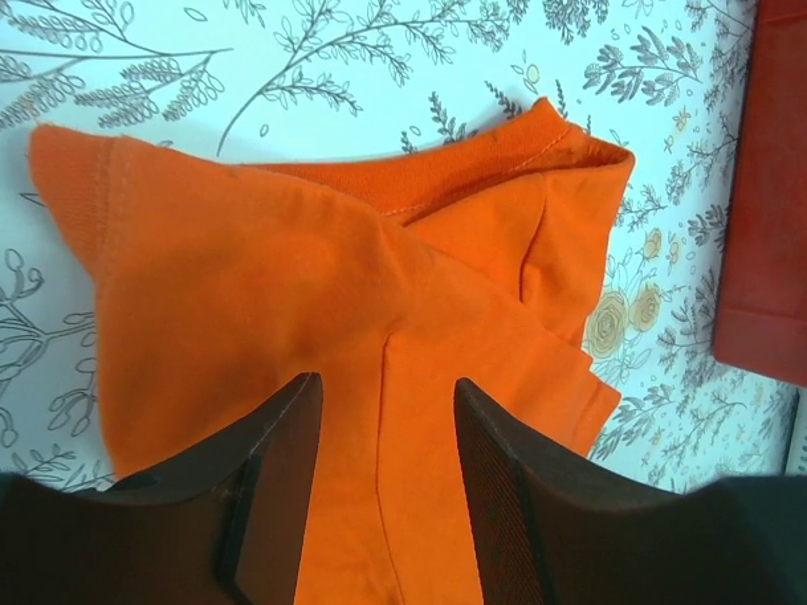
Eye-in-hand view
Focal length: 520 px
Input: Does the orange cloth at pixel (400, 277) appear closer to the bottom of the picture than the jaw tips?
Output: no
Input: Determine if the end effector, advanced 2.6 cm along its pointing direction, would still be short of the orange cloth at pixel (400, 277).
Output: yes
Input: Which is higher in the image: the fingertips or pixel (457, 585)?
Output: the fingertips
